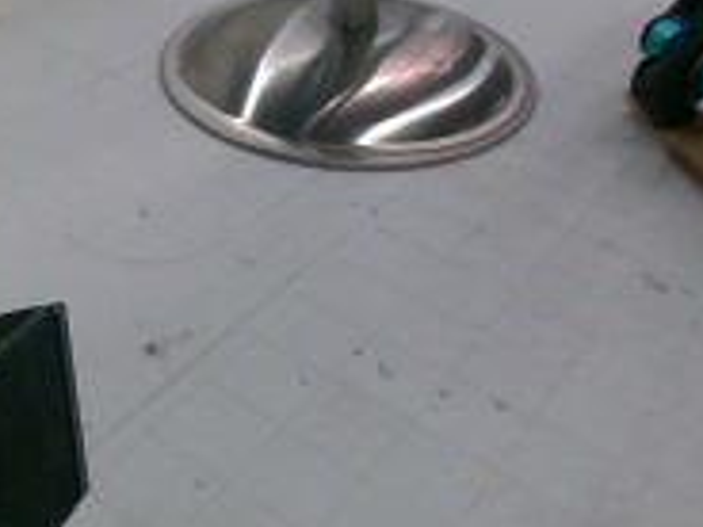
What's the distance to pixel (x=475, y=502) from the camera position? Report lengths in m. 0.185 meters
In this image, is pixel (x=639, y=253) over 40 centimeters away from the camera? no
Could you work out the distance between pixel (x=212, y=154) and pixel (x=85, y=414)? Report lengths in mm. 117 millimeters
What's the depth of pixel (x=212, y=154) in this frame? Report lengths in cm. 28.7 centimeters
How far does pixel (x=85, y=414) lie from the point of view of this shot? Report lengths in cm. 19.7 centimeters
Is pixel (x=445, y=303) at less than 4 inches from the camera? no
